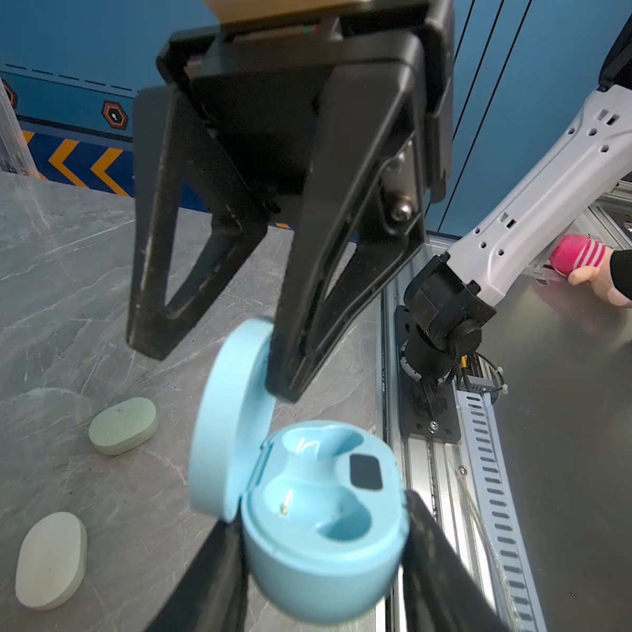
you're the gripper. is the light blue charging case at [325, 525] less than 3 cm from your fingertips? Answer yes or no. yes
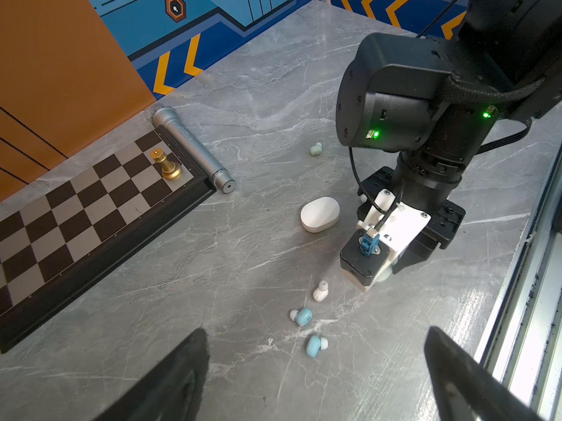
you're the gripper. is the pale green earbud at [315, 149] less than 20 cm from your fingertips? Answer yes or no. no
